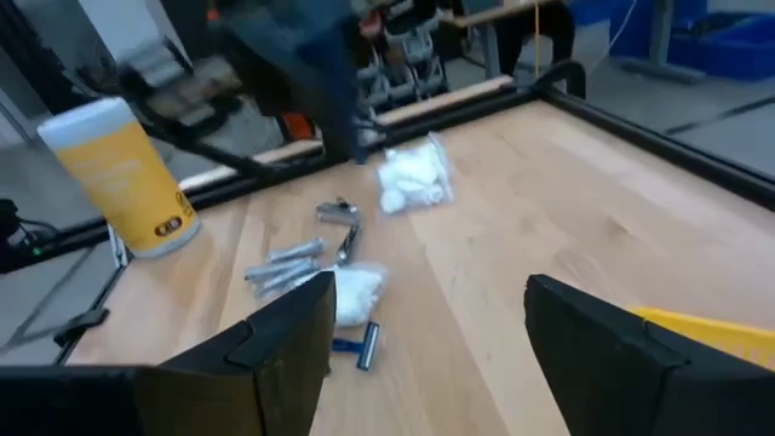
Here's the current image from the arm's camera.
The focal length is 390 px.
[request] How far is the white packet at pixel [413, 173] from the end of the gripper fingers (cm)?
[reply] 43.8
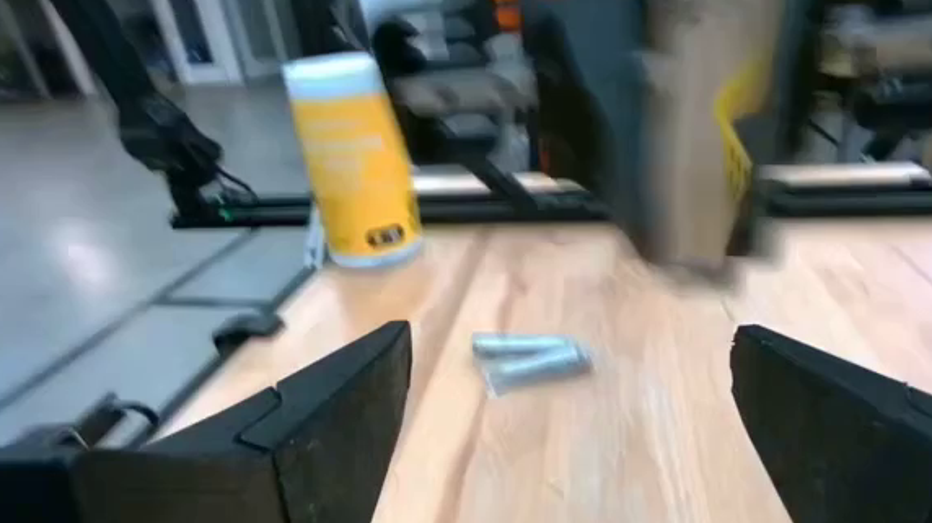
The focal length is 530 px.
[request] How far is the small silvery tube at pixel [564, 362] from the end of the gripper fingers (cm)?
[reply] 29.8
